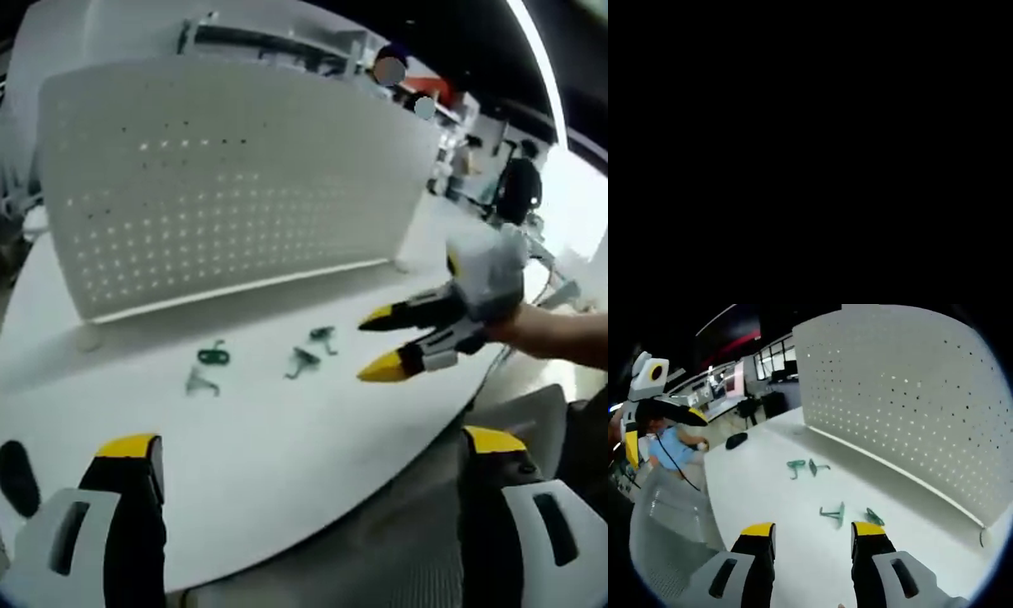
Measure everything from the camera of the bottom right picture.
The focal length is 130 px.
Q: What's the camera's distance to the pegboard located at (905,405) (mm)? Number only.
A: 194
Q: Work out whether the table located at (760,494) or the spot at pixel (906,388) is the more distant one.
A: table located at (760,494)
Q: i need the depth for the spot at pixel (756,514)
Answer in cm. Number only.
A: 22.9
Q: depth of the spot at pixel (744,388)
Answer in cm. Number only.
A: 59.6
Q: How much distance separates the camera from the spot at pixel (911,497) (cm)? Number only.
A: 21.5
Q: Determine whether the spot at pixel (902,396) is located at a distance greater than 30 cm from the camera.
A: No.
